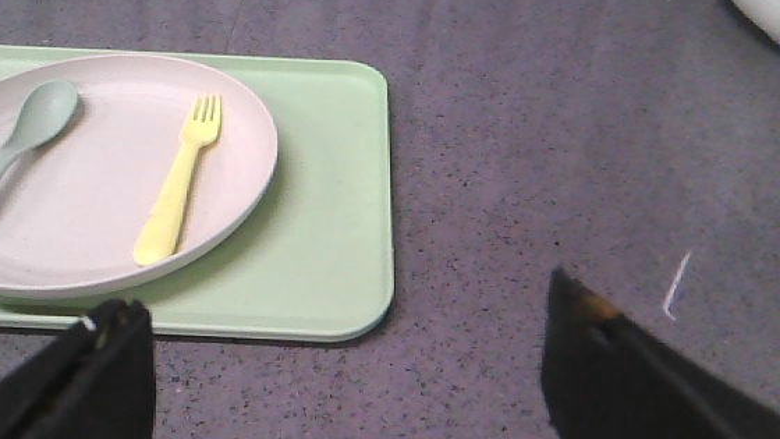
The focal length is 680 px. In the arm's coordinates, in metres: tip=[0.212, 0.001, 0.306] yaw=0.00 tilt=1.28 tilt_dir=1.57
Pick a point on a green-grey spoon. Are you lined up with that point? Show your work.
Green-grey spoon: pixel (50, 105)
Going straight down, the gripper lands: below the image
Offset right in the image: about -0.210 m
Offset up in the image: about 0.345 m
Image right, in the arm's axes = (cos(yaw), sin(yaw)) = (cos(0.00), sin(0.00)) = (1.000, 0.000)
Image up, in the arm's axes = (-sin(yaw), cos(yaw)) = (0.000, 1.000)
Move = offset right * image right + offset up * image up = -0.210 * (1.000, 0.000) + 0.345 * (0.000, 1.000) = (-0.210, 0.345) m
Goal = tip + move = (0.212, 0.001) + (-0.210, 0.345) = (0.002, 0.346) m
Length of the move = sqrt((-0.210)^2 + 0.345^2) = 0.404 m
Lined up (within 0.02 m)? 0.404 >= 0.02, so no
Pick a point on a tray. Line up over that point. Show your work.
Tray: pixel (304, 269)
Going straight down, the gripper lands: below the image
Offset right in the image: about -0.022 m
Offset up in the image: about 0.196 m
Image right, in the arm's axes = (cos(yaw), sin(yaw)) = (cos(0.00), sin(0.00)) = (1.000, 0.000)
Image up, in the arm's axes = (-sin(yaw), cos(yaw)) = (0.000, 1.000)
Move = offset right * image right + offset up * image up = -0.022 * (1.000, 0.000) + 0.196 * (0.000, 1.000) = (-0.022, 0.196) m
Goal = tip + move = (0.212, 0.001) + (-0.022, 0.196) = (0.190, 0.197) m
Length of the move = sqrt((-0.022)^2 + 0.196^2) = 0.197 m
Lined up before the move (within 0.02 m)? 0.197 >= 0.02, so no
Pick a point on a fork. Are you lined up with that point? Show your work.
Fork: pixel (159, 237)
Going straight down, the gripper lands: below the image
Offset right in the image: about -0.105 m
Offset up in the image: about 0.210 m
Image right, in the arm's axes = (cos(yaw), sin(yaw)) = (cos(0.00), sin(0.00)) = (1.000, 0.000)
Image up, in the arm's axes = (-sin(yaw), cos(yaw)) = (0.000, 1.000)
Move = offset right * image right + offset up * image up = -0.105 * (1.000, 0.000) + 0.210 * (0.000, 1.000) = (-0.105, 0.210) m
Goal = tip + move = (0.212, 0.001) + (-0.105, 0.210) = (0.107, 0.211) m
Length of the move = sqrt((-0.105)^2 + 0.210^2) = 0.235 m
Lined up (within 0.02 m)? 0.235 >= 0.02, so no
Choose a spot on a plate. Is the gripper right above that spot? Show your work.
Plate: pixel (70, 209)
Going straight down, the gripper lands: below the image
Offset right in the image: about -0.167 m
Offset up in the image: about 0.242 m
Image right, in the arm's axes = (cos(yaw), sin(yaw)) = (cos(0.00), sin(0.00)) = (1.000, 0.000)
Image up, in the arm's axes = (-sin(yaw), cos(yaw)) = (0.000, 1.000)
Move = offset right * image right + offset up * image up = -0.167 * (1.000, 0.000) + 0.242 * (0.000, 1.000) = (-0.167, 0.242) m
Goal = tip + move = (0.212, 0.001) + (-0.167, 0.242) = (0.045, 0.243) m
Length of the move = sqrt((-0.167)^2 + 0.242^2) = 0.294 m
Lined up (within 0.02 m)? 0.294 >= 0.02, so no
